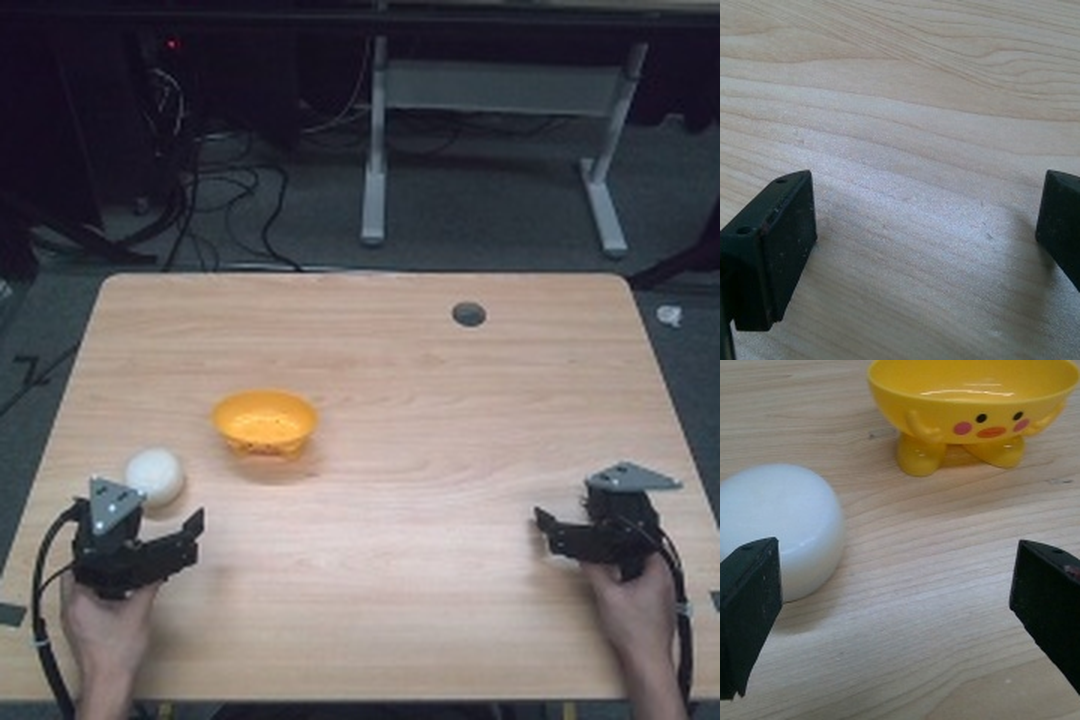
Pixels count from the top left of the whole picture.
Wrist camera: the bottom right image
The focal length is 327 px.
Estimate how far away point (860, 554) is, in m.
0.17
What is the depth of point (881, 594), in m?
0.16
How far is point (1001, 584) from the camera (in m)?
0.17
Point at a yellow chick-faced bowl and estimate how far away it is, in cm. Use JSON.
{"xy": [974, 407], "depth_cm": 16.6}
